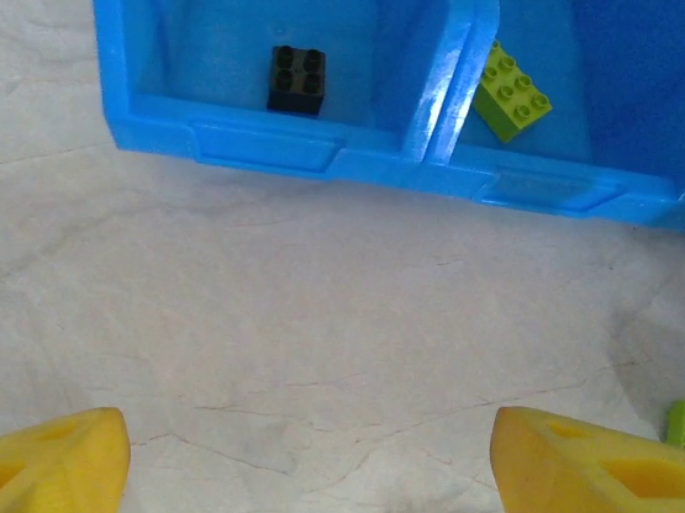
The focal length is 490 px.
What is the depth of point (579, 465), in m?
0.067
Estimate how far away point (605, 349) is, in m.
0.282
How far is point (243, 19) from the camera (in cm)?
31.3
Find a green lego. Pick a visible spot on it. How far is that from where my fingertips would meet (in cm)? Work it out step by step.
Where the fingertips would meet: at (309, 435), depth ~ 9.3 cm
Green lego: at (507, 101), depth ~ 30.1 cm
Ahead = object depth - fingertip depth = 30.1 - 9.3 = 20.8 cm
Right of the fingertips ~ 12.6 cm
Down from the fingertips ~ -12.9 cm
Distance = sqrt(ahead**2 + right**2 + down**2) = sqrt(20.8**2 + 12.6**2 + (-12.9)**2) = 27.5 cm
